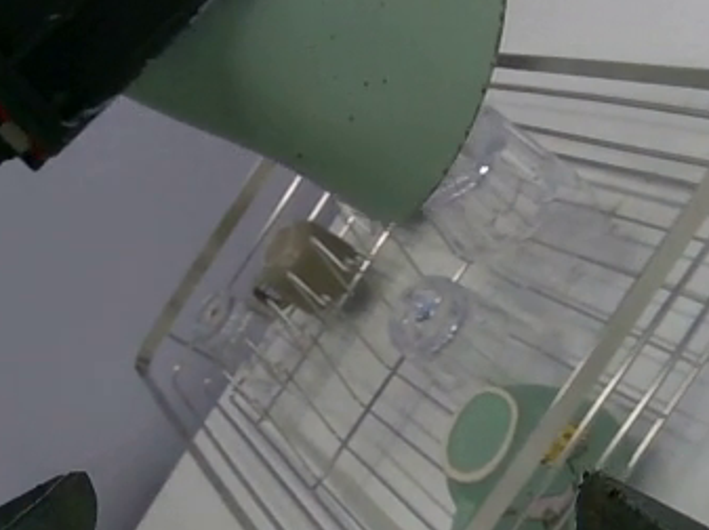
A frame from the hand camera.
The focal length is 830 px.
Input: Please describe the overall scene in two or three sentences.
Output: The photograph shows a metal wire rack, seen at a tilt, holding several clear transparent items, a brownish object and a green item. A large pale green object with small dark specks extends into the view from the top, in front of the rack. Dark parts, probably belonging to the gripper, are visible at the edges of the image.
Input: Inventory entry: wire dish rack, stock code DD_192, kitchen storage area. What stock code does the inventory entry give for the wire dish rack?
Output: The stock code given for the wire dish rack is DD_192.
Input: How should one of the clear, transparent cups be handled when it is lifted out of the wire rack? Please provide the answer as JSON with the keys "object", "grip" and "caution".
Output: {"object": "clear transparent cup", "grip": "hold it gently but securely by its sides", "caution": "lift it clear of the wires slowly and avoid squeezing or knocking it, as it may be fragile"}
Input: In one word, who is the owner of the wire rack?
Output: Unknown
Input: Current distance from fingertips to the rack @ (638, 310) in cm?
Output: 23.1 cm
